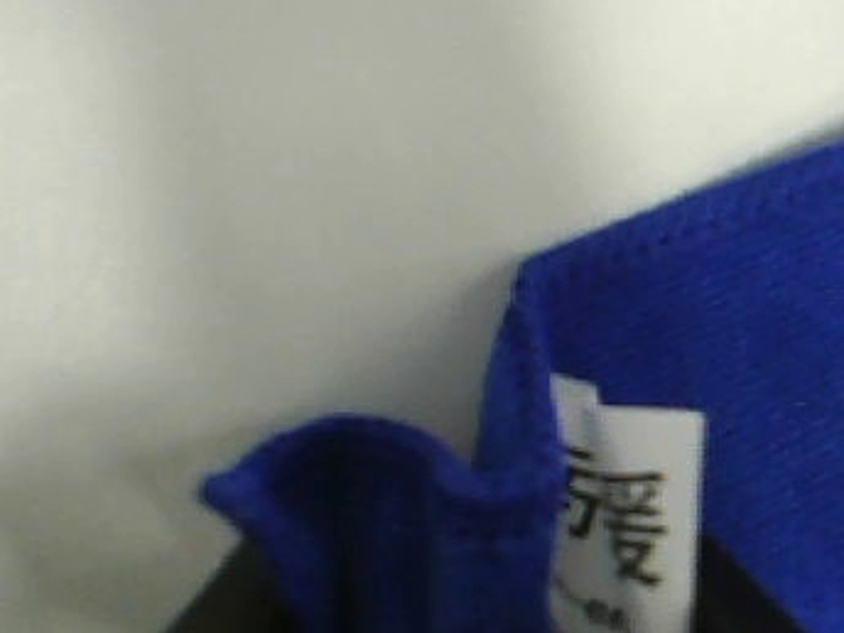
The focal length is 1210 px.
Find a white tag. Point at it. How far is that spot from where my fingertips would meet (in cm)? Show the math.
Where the fingertips would meet: at (465, 628), depth ≈ 12.1 cm
White tag: at (629, 545), depth ≈ 10.0 cm
Ahead = object depth − fingertip depth = 10.0 − 12.1 = -2.1 cm
Right of the fingertips ≈ 1.4 cm
Down from the fingertips ≈ -1.2 cm
Total distance = √(ahead² + right² + down²) = √((-2.1)² + 1.4² + (-1.2)²) = 2.8 cm
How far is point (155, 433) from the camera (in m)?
0.114
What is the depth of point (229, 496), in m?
0.111
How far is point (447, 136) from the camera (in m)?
0.114
